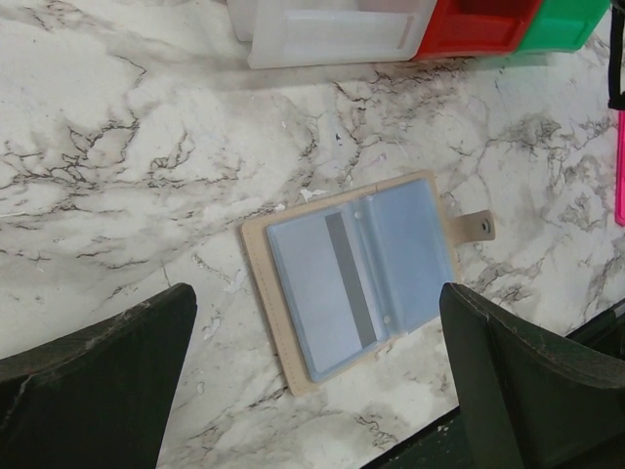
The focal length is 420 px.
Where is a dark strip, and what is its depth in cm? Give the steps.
Location: (349, 271)
Opposite edges: (332, 214), (370, 344)
Size in pixels = sqrt((370 - 332)^2 + (344 - 214)^2) = 135 px
Physical size: about 8.5 cm
Distance from the camera = focal length * physical size / size in pixels = 420 * 8.5 / 135 = 26.4 cm
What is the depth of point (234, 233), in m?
0.231
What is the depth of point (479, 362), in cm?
11.1
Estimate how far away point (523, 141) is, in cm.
40.1
